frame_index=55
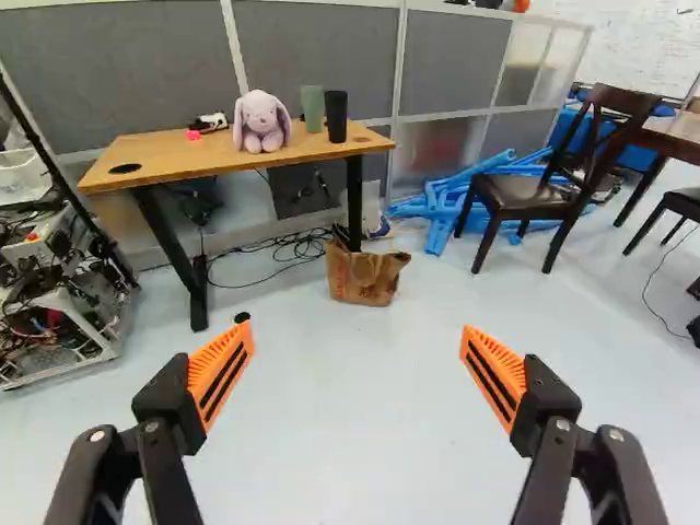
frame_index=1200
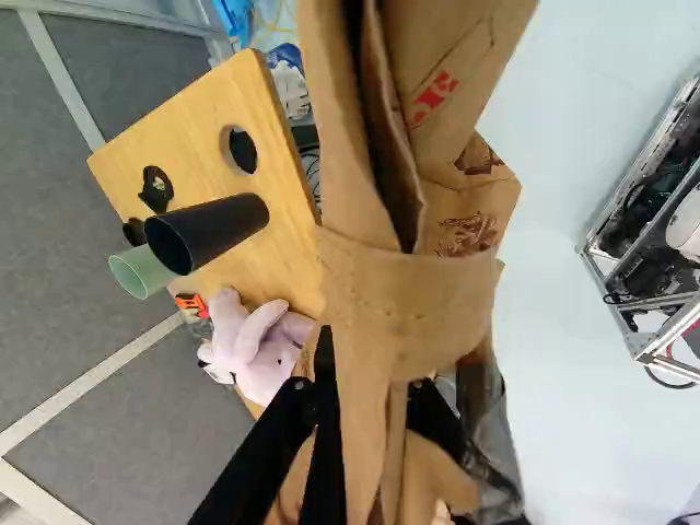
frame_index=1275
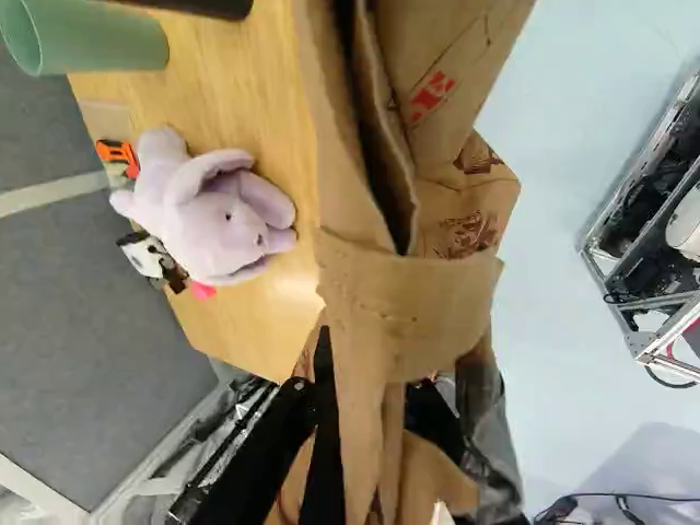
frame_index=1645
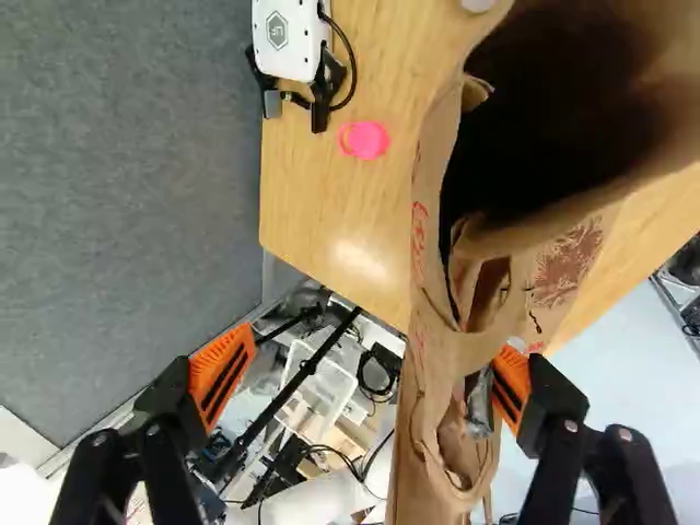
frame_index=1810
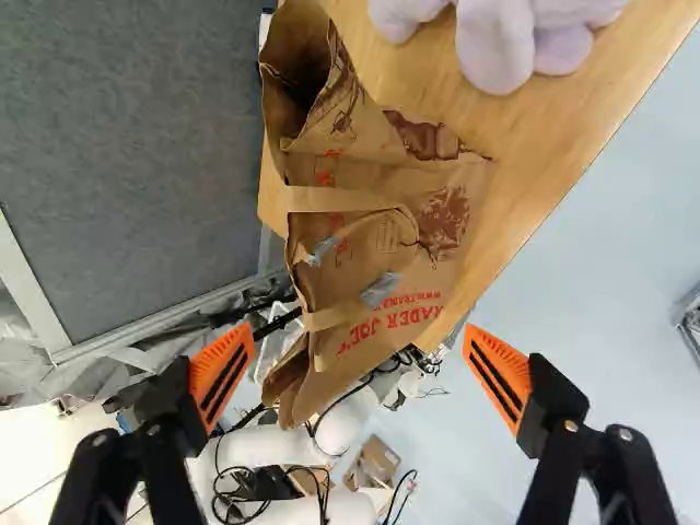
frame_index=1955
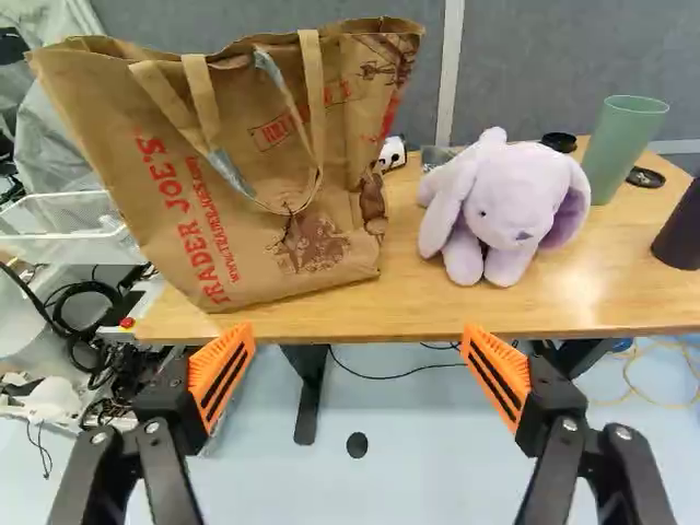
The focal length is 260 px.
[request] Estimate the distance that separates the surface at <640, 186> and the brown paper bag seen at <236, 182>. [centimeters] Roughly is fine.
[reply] Around 71 cm.
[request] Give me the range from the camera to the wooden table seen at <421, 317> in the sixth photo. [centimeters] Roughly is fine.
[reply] Around 35 cm.
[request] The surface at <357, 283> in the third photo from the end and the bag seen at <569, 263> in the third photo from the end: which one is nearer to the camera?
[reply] The bag seen at <569, 263> in the third photo from the end.
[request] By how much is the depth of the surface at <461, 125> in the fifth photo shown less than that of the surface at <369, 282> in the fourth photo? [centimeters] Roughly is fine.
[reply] 12 cm.
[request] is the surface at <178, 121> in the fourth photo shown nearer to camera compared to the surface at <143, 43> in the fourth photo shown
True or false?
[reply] False.
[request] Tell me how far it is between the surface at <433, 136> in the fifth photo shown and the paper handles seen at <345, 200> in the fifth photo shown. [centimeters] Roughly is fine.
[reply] Around 18 cm.
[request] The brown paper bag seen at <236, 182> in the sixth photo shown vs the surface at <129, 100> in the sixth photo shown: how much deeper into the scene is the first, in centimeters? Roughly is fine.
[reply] Around 7 cm.
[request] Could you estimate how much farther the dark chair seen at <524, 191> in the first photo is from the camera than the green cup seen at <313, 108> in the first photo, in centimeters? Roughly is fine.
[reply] Around 29 cm.
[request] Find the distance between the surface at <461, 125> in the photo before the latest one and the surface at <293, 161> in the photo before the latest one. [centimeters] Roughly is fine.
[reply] Around 29 cm.
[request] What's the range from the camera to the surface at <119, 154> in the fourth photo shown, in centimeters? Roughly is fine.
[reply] Around 33 cm.
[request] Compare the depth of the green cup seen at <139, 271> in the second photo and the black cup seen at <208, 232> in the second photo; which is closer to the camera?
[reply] The black cup.
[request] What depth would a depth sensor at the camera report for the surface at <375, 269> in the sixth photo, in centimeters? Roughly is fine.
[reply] Around 41 cm.
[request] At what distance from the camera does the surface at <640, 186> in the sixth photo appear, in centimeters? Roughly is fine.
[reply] Around 49 cm.
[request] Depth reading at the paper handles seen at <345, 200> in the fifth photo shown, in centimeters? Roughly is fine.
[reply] Around 24 cm.
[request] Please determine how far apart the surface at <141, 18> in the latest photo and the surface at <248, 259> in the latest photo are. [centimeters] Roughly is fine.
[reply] Around 72 cm.
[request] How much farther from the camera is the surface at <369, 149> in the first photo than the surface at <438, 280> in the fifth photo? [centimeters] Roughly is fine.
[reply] 61 cm.
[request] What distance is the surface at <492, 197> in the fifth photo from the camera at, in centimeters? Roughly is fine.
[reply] Around 39 cm.
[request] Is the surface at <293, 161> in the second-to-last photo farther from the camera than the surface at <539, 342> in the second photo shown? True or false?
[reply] False.
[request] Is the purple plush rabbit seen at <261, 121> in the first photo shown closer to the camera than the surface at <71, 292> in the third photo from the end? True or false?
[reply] False.
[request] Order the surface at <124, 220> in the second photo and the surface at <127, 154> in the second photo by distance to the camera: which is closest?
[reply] The surface at <127, 154> in the second photo.
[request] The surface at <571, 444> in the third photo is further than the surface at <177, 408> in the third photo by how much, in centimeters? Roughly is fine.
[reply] Around 43 cm.
